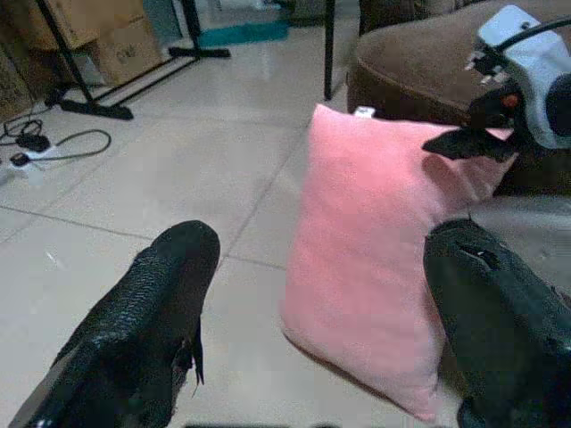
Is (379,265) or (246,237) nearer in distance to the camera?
(379,265)

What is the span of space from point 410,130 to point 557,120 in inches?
6.86

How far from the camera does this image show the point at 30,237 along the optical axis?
0.876m

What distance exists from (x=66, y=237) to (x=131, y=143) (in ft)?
1.388

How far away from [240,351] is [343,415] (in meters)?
0.189

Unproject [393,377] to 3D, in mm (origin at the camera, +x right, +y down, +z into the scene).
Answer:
(142, 227, 501)

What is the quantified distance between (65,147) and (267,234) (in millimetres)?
835

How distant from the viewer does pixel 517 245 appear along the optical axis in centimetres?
33.2

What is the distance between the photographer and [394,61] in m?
0.513

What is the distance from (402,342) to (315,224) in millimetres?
195

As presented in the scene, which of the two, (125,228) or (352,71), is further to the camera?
(125,228)

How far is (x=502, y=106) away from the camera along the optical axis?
0.976 feet

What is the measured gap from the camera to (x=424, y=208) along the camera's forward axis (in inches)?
16.43

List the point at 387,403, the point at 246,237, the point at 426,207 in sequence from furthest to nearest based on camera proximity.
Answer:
the point at 246,237 → the point at 387,403 → the point at 426,207

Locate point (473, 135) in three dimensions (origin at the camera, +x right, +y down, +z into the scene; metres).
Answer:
(0.170, -0.072, 0.339)

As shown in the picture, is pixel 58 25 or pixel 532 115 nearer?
pixel 532 115

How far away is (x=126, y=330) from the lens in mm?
60

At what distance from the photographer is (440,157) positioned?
406 millimetres

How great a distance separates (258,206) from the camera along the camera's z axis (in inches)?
34.64

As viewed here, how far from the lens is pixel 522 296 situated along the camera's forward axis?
0.212ft

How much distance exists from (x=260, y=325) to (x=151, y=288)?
0.601 m

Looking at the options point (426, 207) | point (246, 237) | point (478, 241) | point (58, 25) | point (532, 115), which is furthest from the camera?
point (58, 25)

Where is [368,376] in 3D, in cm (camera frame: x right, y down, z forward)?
(11.0, 23.4, 51.8)
